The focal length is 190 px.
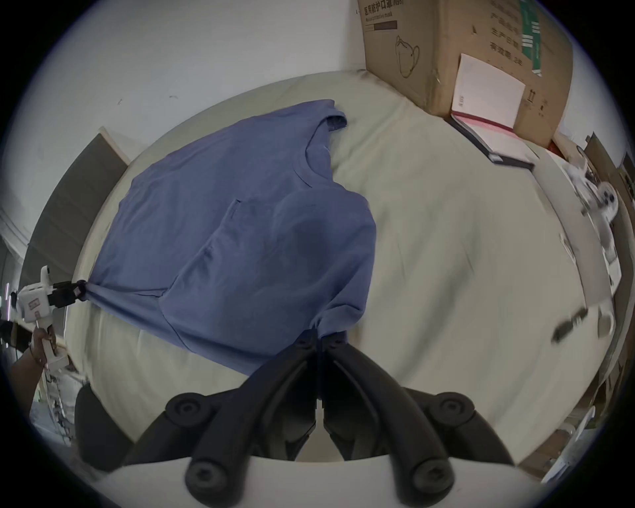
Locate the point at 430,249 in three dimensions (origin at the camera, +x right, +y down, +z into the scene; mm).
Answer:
(102, -5, 149)

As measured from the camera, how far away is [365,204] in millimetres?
177

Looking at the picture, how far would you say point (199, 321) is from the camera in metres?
0.150

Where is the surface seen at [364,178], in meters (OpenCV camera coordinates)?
(0.054, -0.086, 0.198)

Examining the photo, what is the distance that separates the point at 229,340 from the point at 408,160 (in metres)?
0.281

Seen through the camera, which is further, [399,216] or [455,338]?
[399,216]

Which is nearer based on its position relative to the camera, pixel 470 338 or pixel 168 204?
pixel 470 338

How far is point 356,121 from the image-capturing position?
10.46 inches

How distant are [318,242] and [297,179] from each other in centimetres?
9.0

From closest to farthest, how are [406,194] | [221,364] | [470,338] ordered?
[470,338], [221,364], [406,194]

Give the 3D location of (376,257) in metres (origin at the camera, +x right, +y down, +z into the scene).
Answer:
(0.050, 0.003, 0.155)

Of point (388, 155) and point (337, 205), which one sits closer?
point (337, 205)

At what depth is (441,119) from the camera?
0.257m

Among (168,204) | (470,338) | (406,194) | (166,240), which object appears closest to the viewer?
(470,338)

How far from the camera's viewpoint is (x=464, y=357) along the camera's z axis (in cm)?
10.4

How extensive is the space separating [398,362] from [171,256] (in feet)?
0.885

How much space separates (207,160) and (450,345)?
1.349 feet

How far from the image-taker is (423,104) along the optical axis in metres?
0.282

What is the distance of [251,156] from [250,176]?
47 mm

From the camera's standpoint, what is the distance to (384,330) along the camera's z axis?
12.9cm

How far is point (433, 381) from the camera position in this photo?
10.3 cm

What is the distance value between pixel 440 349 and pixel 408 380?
3.4cm

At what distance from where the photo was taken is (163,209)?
0.773ft
